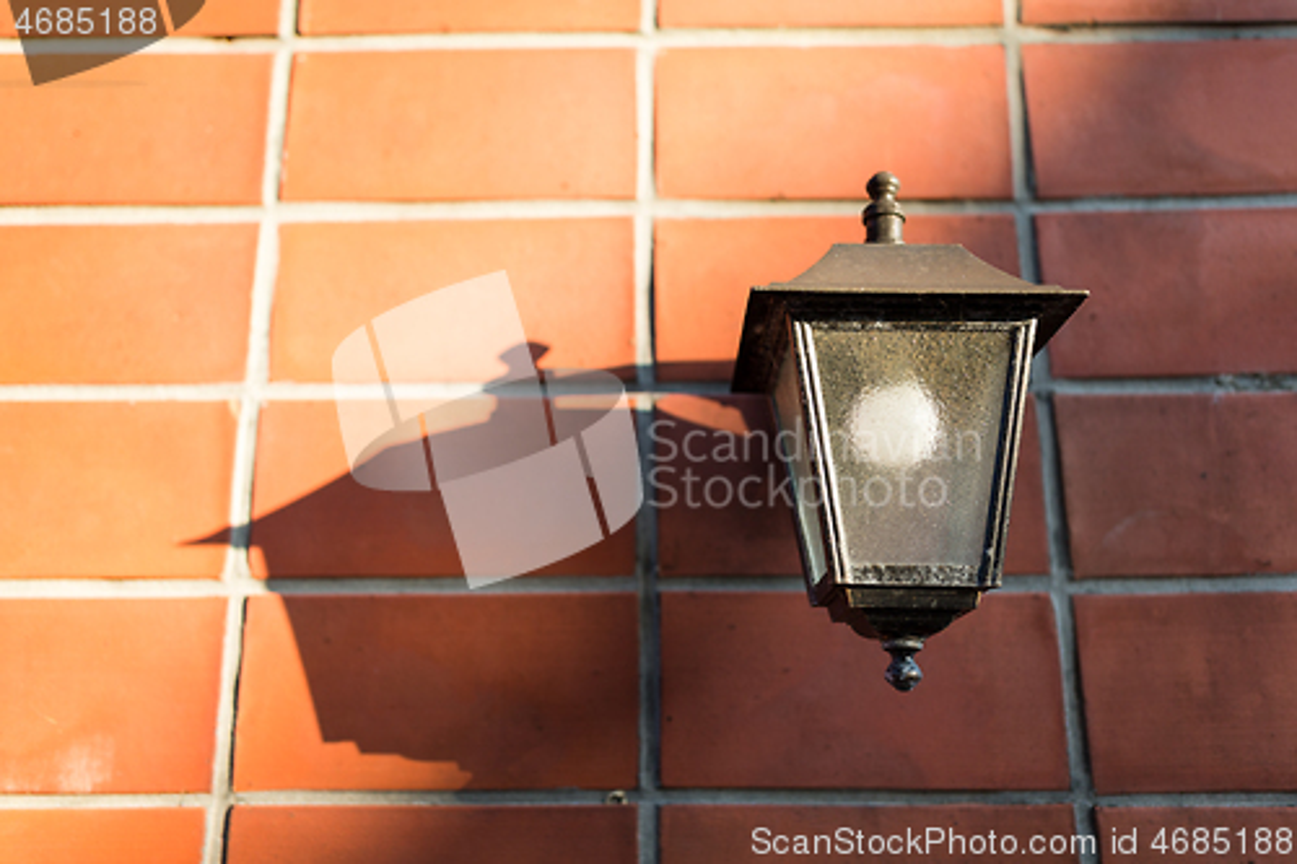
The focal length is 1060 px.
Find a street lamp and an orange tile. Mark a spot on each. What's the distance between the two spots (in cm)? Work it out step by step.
Street lamp: at (901, 421), depth ~ 65.2 cm
Orange tile: at (431, 836), depth ~ 82.8 cm
Gap in the image plane ~ 45.9 cm
Depth gap = 82.8 - 65.2 = 17.6 cm
Straight-line distance = sqrt(gap in the image plane**2 + depth gap**2) = sqrt(45.9**2 + 17.6**2) = 49.2 cm
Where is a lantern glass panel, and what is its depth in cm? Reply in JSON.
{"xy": [916, 442], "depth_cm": 64.9}
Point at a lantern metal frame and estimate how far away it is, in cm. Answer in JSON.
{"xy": [898, 304], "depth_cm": 65.9}
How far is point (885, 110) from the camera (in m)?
0.950
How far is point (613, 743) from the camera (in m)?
0.840
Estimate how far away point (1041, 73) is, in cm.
95.2
